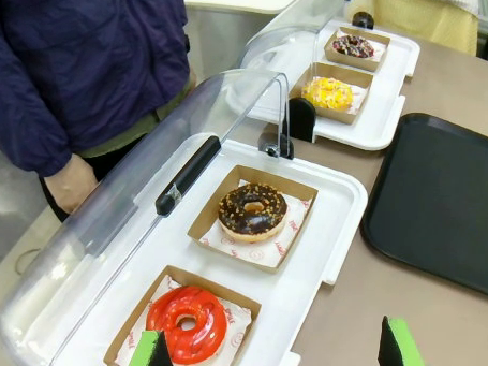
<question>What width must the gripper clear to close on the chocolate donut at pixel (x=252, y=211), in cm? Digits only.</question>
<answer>8.8</answer>
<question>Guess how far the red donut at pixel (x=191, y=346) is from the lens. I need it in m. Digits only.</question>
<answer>0.394</answer>
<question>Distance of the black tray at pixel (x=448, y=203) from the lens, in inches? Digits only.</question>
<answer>21.7</answer>
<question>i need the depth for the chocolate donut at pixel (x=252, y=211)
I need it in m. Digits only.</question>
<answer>0.515</answer>
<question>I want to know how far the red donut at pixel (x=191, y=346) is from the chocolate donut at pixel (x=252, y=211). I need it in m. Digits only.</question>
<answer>0.199</answer>
